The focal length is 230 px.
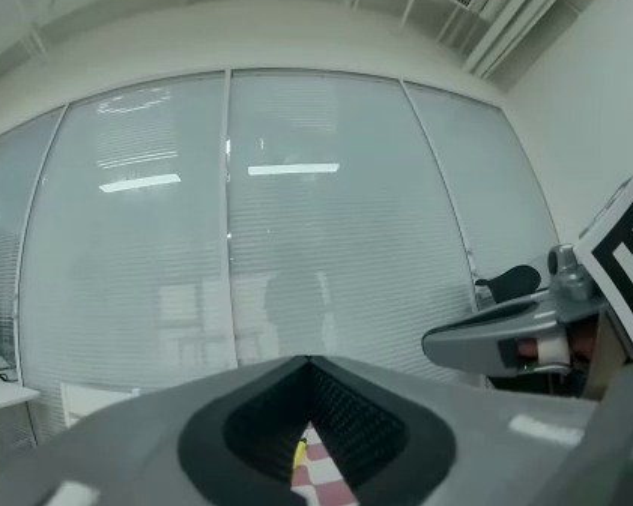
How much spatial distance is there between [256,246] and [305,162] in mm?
409

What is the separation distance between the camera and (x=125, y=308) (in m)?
0.64

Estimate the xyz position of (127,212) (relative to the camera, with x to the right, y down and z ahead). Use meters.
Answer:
(-0.730, -0.151, 0.705)

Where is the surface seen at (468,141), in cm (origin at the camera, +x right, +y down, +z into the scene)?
(92.6, -66.1, 114.7)

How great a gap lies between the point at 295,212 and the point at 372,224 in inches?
12.11

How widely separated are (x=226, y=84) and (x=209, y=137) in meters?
0.35

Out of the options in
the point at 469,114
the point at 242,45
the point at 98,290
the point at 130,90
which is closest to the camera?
the point at 98,290

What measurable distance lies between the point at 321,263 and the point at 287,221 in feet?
0.65

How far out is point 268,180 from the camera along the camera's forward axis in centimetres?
84.9

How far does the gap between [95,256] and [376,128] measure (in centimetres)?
135.3

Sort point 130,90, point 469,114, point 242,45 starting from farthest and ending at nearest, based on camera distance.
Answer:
1. point 469,114
2. point 242,45
3. point 130,90

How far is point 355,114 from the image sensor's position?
101.2 cm

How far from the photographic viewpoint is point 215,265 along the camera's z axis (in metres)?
0.74

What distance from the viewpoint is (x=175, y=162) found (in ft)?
2.58

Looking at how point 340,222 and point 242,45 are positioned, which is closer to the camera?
point 340,222

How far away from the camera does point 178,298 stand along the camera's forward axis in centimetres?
69.0

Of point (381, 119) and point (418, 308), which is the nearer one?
point (418, 308)

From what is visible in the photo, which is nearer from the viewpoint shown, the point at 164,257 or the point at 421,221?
the point at 164,257

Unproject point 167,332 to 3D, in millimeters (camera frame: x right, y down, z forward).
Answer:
(-497, 275, 657)

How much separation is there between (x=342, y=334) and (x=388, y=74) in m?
1.48

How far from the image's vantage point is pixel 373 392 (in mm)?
72

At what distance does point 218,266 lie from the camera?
2.430 ft

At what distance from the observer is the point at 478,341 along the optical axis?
5.10 inches
